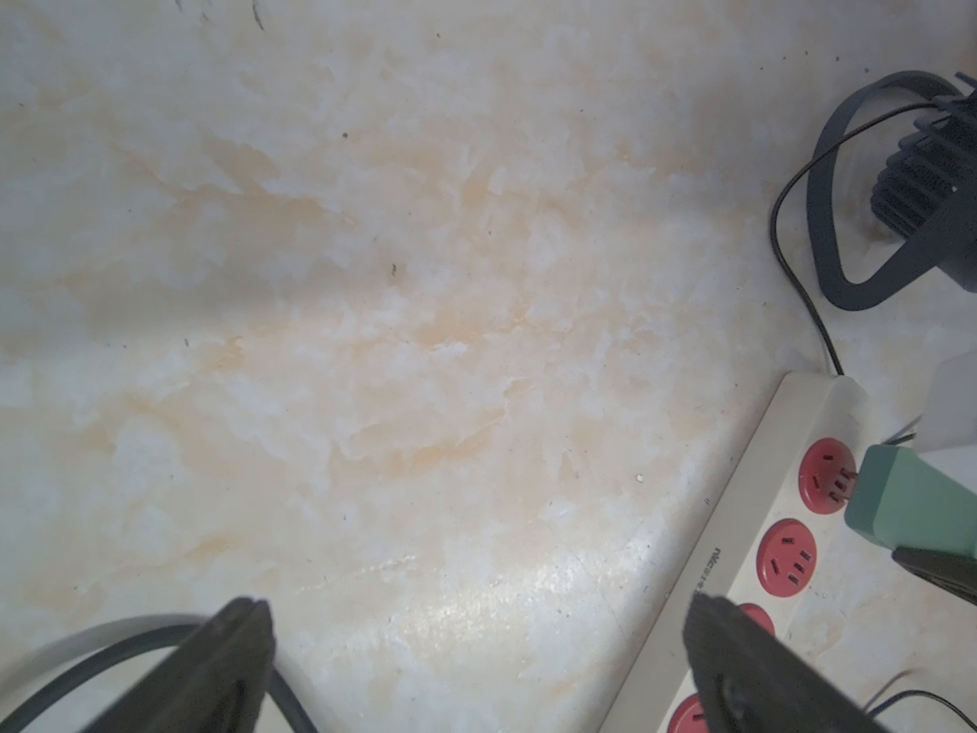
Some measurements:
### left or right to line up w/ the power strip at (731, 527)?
Right.

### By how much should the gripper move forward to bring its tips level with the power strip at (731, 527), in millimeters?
Around 106 mm.

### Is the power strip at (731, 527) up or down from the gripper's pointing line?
Down.

